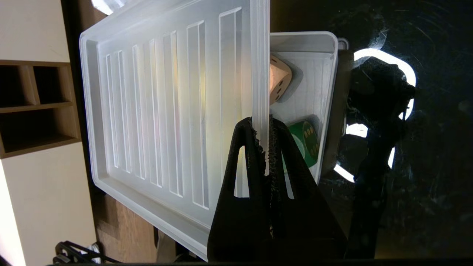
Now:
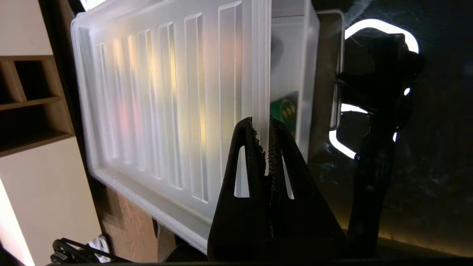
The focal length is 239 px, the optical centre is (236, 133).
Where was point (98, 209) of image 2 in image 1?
[95, 216]
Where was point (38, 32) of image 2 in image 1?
[59, 40]
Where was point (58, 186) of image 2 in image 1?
[59, 190]
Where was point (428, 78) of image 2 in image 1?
[429, 110]
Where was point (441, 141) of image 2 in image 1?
[439, 165]
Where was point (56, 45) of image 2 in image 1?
[73, 54]
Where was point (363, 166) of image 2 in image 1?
[370, 183]
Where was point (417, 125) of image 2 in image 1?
[418, 150]
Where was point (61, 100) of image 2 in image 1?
[72, 105]
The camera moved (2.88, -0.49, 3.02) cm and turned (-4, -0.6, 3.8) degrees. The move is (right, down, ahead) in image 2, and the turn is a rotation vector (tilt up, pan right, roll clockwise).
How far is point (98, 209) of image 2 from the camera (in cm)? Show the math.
In image 1: (95, 216)
Lens distortion: small
Without the rotation = (95, 216) rotated by (4, 0.6, -3.8) degrees = (107, 206)
Disparity in x = 107 - 98 = 9 px, too small to triangulate
Estimated depth ≈ 131.1 cm
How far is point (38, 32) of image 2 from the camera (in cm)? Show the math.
In image 1: (59, 40)
Lens distortion: small
Without the rotation = (59, 40) rotated by (4, 0.6, -3.8) degrees = (51, 33)
Disparity in x = 51 - 38 = 13 px
Pixels from centre = 51 - 236 = -185 px
Depth = (focal length · move right - pixels from centre · move ahead) / disparity = (239 · 2.88 - (-185) · 3.02) / 13 = (688.32 - (-558.7)) / 13 = 1247.02 / 13 = 95.9 cm
